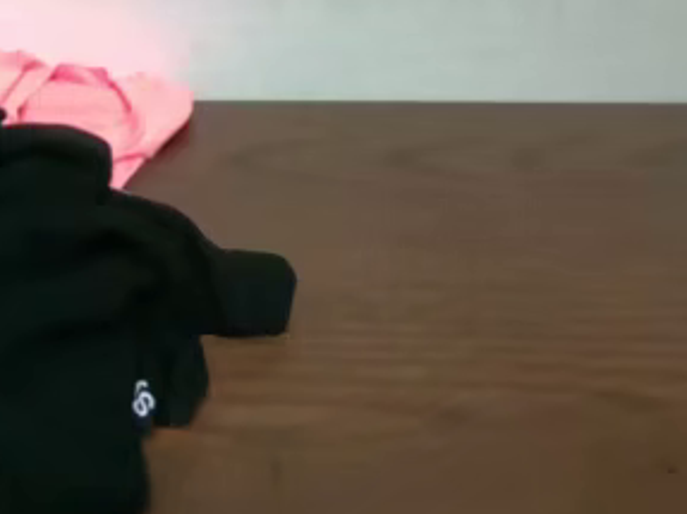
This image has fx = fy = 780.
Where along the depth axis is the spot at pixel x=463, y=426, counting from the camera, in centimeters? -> 34.1 centimeters
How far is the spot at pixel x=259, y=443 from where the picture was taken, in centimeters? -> 32.3 centimeters
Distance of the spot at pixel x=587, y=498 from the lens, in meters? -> 0.313 meters
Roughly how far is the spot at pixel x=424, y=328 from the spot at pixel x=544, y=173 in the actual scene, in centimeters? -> 20.9 centimeters
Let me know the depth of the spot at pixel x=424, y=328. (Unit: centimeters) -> 39.5 centimeters
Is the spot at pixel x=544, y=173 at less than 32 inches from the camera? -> yes
